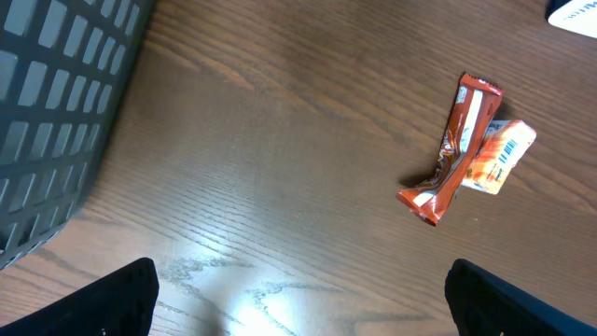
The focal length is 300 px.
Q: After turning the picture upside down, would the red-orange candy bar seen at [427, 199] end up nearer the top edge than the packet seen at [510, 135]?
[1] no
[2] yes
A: 2
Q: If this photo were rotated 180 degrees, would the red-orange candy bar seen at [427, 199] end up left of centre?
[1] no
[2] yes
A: 2
